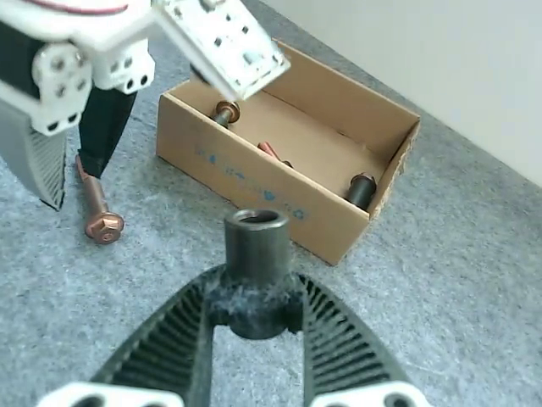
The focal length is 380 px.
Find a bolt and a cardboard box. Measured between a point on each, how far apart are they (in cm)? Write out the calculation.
Bolt: pixel (226, 114), depth: about 31.1 cm
Cardboard box: pixel (324, 122), depth: about 35.5 cm
Offset in the image plane: about 8.5 cm
Depth offset = 35.5 - 31.1 = 4.4 cm
Straight-line distance = sqrt(offset in the image plane^2 + depth offset^2) = sqrt(8.5^2 + 4.4^2) = 9.6 cm
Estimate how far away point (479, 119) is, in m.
0.427
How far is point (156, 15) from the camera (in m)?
0.119
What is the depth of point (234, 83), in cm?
12.5
